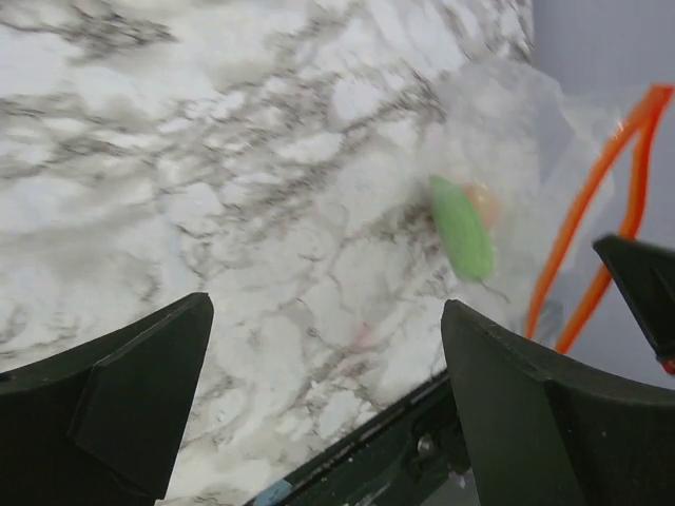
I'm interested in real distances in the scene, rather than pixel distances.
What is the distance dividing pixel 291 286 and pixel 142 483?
27.3 centimetres

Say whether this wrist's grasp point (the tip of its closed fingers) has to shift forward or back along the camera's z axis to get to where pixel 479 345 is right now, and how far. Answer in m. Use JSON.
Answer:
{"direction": "back", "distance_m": 0.042}

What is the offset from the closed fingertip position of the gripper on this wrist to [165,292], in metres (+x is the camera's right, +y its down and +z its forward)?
(-0.121, 0.006, 0.151)

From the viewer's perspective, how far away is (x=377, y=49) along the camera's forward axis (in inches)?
16.42

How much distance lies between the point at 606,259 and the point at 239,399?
0.982 ft

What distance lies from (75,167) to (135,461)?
0.23 meters

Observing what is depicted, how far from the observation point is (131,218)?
282 millimetres

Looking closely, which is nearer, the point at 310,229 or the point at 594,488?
the point at 594,488

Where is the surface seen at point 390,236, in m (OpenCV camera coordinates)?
(0.055, -0.023, 0.448)

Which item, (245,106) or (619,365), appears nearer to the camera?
(245,106)

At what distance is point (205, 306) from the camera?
0.15 meters

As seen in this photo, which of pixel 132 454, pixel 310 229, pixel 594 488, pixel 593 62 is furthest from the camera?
pixel 593 62

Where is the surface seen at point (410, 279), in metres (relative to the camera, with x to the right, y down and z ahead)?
(0.081, 0.025, 0.476)

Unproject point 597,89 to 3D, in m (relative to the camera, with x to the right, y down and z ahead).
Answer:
(0.383, -0.252, 0.608)

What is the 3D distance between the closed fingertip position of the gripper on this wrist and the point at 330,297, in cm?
25.3

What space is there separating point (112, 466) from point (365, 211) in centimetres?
35.6

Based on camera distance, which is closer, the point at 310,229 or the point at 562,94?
the point at 310,229

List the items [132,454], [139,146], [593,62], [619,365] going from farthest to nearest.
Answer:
[619,365], [593,62], [139,146], [132,454]

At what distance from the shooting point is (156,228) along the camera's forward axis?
0.961ft

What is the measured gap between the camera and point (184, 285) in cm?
30.9

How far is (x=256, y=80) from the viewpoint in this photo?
0.33 m

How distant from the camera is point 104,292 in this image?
0.900 ft

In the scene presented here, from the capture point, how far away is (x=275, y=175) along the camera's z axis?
352 mm

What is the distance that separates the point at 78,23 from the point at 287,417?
338 mm

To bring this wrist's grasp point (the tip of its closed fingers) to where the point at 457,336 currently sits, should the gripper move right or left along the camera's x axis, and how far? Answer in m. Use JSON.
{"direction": "right", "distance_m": 0.042}

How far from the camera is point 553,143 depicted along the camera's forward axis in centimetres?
66.3

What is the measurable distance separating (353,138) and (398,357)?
0.810 ft
